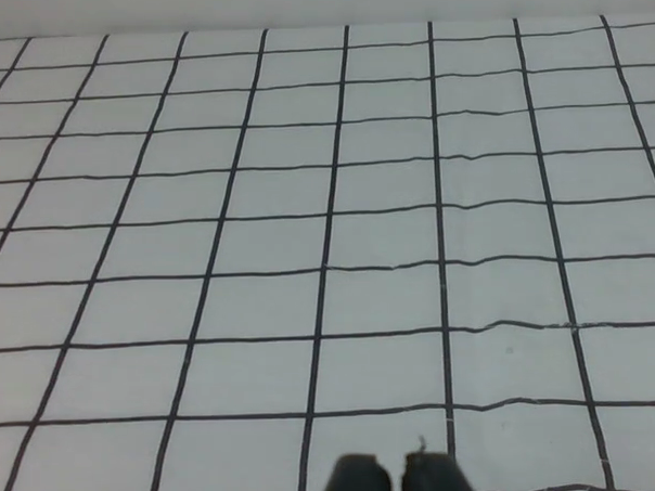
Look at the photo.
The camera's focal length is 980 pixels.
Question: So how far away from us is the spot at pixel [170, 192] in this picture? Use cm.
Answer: That's 44.0 centimetres.

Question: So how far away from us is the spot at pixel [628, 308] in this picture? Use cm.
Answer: That's 35.0 centimetres.

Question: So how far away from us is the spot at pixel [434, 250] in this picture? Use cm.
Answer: That's 38.8 centimetres.

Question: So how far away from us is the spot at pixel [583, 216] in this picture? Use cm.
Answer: That's 39.7 centimetres.

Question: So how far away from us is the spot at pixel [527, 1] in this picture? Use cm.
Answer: That's 54.6 centimetres.

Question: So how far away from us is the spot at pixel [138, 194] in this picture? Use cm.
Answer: That's 44.1 centimetres.

